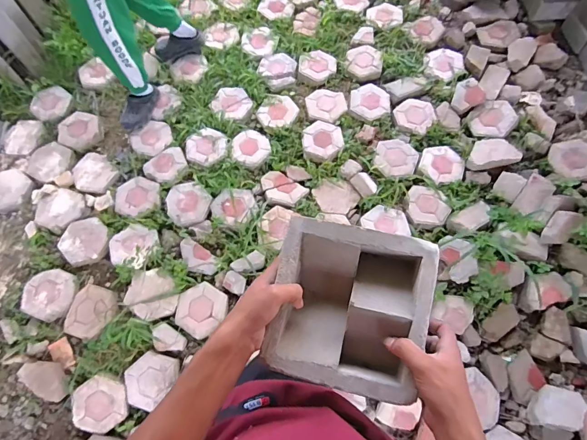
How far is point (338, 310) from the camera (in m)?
0.431
